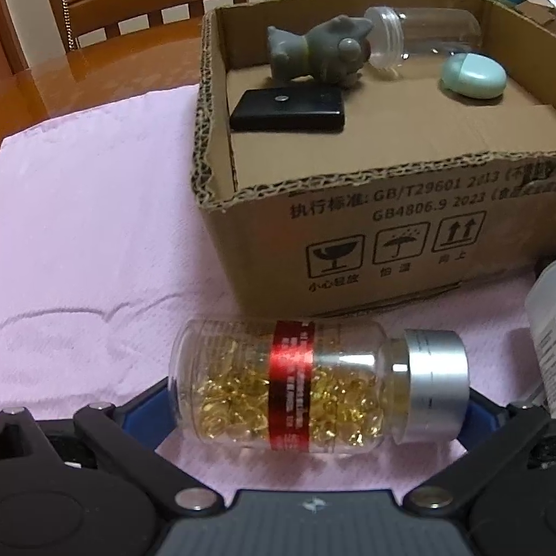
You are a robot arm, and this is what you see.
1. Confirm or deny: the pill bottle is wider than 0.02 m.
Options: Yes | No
Yes
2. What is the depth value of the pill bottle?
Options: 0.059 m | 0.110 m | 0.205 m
0.110 m
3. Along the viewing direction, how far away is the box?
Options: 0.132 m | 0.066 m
0.132 m
